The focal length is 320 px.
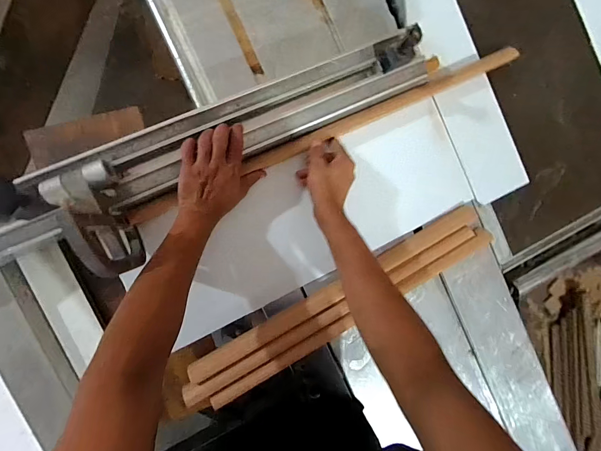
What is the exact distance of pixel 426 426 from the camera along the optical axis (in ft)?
1.048

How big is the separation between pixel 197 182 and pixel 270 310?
0.786 feet

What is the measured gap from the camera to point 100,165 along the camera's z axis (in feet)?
1.337

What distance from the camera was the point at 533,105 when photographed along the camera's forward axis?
63.8cm

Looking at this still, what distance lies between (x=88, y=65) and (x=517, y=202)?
145.6cm

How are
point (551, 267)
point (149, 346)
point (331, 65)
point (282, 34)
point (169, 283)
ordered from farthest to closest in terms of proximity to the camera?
point (551, 267) > point (282, 34) > point (331, 65) > point (169, 283) > point (149, 346)

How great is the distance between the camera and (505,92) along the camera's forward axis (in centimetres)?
64.8

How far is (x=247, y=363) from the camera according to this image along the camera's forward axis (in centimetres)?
51.1

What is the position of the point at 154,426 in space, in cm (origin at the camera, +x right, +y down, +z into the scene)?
(-12.8, 17.6, 28.4)

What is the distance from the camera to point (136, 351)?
307mm

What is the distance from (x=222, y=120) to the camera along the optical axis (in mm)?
457

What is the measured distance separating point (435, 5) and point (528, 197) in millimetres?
402

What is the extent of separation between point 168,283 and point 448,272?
0.484 metres

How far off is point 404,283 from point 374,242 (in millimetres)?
86

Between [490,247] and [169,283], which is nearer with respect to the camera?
[169,283]

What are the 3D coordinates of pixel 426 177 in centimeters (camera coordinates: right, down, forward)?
(23.2, -8.9, 59.8)

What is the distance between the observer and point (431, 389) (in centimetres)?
33.5

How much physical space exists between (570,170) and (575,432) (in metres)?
1.554

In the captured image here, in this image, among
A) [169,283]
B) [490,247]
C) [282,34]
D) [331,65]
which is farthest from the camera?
[490,247]

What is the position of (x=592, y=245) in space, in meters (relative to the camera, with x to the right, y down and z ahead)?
(0.650, 0.045, 0.720)

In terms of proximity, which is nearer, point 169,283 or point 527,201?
point 169,283

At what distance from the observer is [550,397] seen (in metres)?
0.626
